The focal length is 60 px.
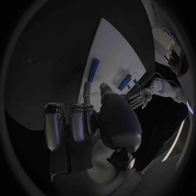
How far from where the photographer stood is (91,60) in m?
0.109

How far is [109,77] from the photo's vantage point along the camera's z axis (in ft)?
0.558

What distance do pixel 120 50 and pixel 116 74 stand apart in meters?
0.069

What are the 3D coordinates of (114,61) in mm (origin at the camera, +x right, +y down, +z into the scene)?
(47, -79, 131)

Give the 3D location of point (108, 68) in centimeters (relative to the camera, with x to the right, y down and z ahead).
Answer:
(3.4, -6.7, 14.2)

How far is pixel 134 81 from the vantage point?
0.830 feet

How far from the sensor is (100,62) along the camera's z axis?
121 millimetres

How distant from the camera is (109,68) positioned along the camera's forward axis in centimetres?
14.4

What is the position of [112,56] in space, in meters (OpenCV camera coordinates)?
(0.041, -0.083, 0.120)

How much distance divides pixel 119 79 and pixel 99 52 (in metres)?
0.132

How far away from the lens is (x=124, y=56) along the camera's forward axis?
132 millimetres

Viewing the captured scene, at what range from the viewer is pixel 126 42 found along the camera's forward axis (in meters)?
0.100

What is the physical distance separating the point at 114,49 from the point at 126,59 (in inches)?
2.39

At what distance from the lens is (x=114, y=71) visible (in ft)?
0.533

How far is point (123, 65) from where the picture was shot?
158mm

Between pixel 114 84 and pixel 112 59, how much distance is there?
95mm
